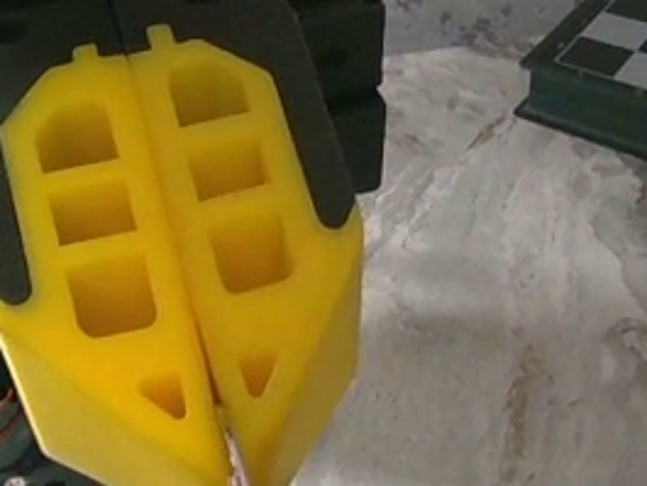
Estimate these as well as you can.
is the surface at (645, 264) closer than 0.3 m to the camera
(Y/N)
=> N
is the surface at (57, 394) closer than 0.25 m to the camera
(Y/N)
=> Y
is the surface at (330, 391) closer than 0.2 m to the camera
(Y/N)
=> Y
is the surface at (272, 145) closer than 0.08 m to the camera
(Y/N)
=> N
